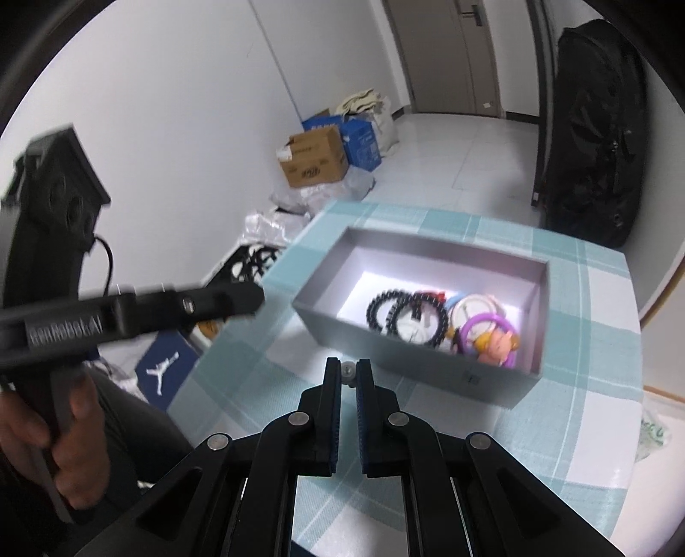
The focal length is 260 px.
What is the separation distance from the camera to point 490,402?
161 millimetres

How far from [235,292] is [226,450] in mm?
75

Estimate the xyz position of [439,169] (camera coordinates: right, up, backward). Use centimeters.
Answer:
(47.1, 66.0, -119.3)

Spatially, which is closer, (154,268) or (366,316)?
(366,316)

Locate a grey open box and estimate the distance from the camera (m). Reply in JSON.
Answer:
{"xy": [325, 317], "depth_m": 0.182}

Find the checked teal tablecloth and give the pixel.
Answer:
[590,411]

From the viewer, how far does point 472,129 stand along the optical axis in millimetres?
1495

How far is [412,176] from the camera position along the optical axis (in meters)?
1.21

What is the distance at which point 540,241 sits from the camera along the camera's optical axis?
0.24 meters

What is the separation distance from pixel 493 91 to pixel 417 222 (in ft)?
7.38

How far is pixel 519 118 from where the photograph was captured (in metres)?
1.49

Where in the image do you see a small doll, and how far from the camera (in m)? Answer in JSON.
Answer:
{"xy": [492, 338], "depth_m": 0.172}

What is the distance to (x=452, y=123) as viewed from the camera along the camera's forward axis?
5.356 ft

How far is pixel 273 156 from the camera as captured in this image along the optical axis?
108.3 cm

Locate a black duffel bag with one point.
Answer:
(595,142)

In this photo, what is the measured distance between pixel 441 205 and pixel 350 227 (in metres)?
0.91

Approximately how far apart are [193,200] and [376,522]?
1088 mm

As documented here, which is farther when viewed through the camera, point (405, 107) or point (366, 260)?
point (405, 107)

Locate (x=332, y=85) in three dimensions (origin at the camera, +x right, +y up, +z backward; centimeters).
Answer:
(-9.6, 128.3, -122.3)

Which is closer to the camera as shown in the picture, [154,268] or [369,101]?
[154,268]

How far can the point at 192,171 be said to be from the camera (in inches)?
31.58
